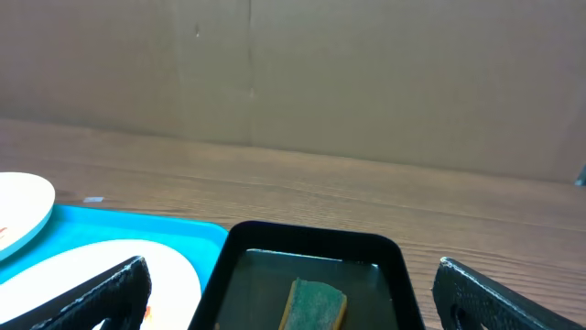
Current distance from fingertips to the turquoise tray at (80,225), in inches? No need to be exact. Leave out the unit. 15
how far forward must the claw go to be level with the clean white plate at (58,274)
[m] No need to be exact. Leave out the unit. 0.15
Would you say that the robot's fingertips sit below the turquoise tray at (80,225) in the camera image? yes
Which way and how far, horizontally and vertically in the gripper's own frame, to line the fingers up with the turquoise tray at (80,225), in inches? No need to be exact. left: 11, down: 6
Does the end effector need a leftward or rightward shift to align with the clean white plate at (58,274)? left
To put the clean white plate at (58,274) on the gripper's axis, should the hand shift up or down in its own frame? down
